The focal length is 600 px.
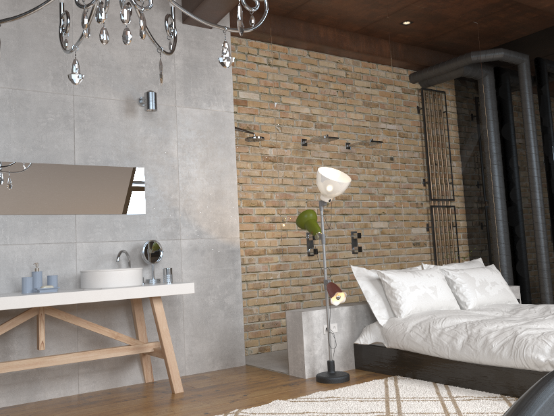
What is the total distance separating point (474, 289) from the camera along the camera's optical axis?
515 cm

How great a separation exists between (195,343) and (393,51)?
3.28m

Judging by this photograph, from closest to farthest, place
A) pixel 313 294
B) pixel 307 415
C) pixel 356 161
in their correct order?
pixel 307 415 < pixel 313 294 < pixel 356 161

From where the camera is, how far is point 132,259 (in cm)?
471

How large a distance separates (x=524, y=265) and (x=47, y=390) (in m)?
5.42

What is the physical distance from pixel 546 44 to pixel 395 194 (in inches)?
117

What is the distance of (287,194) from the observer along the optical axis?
15.9ft

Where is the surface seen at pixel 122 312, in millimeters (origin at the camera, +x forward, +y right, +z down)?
(4625, -1194, 805)

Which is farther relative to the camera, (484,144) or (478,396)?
(484,144)

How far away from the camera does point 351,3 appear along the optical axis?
5.50 meters

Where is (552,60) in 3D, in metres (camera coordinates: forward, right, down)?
(6.83, 3.14, -1.68)

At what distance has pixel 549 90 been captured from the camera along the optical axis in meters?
6.87

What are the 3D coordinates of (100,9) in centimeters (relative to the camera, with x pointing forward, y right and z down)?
(223, -67, -75)

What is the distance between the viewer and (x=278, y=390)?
166 inches

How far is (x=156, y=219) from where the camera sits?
15.9 feet

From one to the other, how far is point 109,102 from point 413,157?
2.88m

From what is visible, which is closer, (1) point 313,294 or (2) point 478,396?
(2) point 478,396

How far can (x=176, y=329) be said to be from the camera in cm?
487

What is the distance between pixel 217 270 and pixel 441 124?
274 cm

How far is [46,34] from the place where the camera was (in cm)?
447

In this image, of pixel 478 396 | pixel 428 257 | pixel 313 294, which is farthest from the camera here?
pixel 428 257

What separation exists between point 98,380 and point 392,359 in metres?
2.19

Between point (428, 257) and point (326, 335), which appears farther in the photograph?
point (428, 257)
